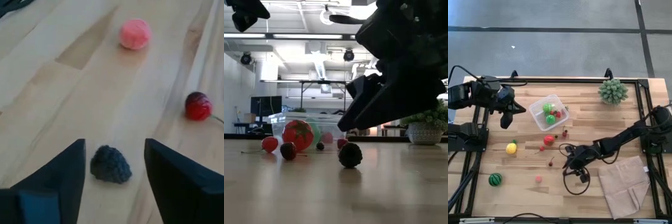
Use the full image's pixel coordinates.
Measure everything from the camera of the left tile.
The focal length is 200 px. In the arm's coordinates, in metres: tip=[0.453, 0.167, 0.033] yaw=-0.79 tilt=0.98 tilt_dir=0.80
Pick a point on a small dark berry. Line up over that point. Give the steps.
Small dark berry: at (110, 165)
Going straight down, the gripper lands at: (116, 160)
Error right in the image ≈ -0.004 m
Error up in the image ≈ -0.002 m
Image right, in the arm's axes = (cos(yaw), sin(yaw)) = (cos(-0.79), sin(-0.79)) = (0.704, -0.710)
Image up, in the arm's axes = (-sin(yaw), cos(yaw)) = (0.710, 0.704)
Move = error right * image right + error up * image up = -0.004 * (0.704, -0.710) + (-0.002) * (0.710, 0.704) = (-0.004, 0.001) m
New position = tip + move = (0.453, 0.167) + (-0.004, 0.001) = (0.449, 0.168) m
Distance to move = sqrt((-0.004)^2 + 0.001^2) = 0.004 m
Lined up before moving (within 0.02 m)? 0.004 < 0.02, so yes
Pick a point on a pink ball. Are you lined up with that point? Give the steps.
Pink ball: at (135, 33)
Going straight down, the gripper lands at: (116, 160)
Error right in the image ≈ 0.023 m
Error up in the image ≈ 0.119 m
Image right, in the arm's axes = (cos(yaw), sin(yaw)) = (cos(-0.79), sin(-0.79)) = (0.704, -0.710)
Image up, in the arm's axes = (-sin(yaw), cos(yaw)) = (0.710, 0.704)
Move = error right * image right + error up * image up = 0.023 * (0.704, -0.710) + 0.119 * (0.710, 0.704) = (0.101, 0.067) m
New position = tip + move = (0.453, 0.167) + (0.101, 0.067) = (0.554, 0.234) m
Distance to move = sqrt(0.101^2 + 0.067^2) = 0.121 m
Lined up (within 0.02 m)? 0.121 >= 0.02, so no
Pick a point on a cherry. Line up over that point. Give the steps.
Cherry: at (197, 106)
Going straight down, the gripper lands at: (116, 160)
Error right in the image ≈ 0.063 m
Error up in the image ≈ 0.043 m
Image right, in the arm's axes = (cos(yaw), sin(yaw)) = (cos(-0.79), sin(-0.79)) = (0.704, -0.710)
Image up, in the arm's axes = (-sin(yaw), cos(yaw)) = (0.710, 0.704)
Move = error right * image right + error up * image up = 0.063 * (0.704, -0.710) + 0.043 * (0.710, 0.704) = (0.075, -0.014) m
New position = tip + move = (0.453, 0.167) + (0.075, -0.014) = (0.528, 0.153) m
Distance to move = sqrt(0.075^2 + (-0.014)^2) = 0.076 m
Lined up before moving (within 0.02 m)? 0.076 >= 0.02, so no
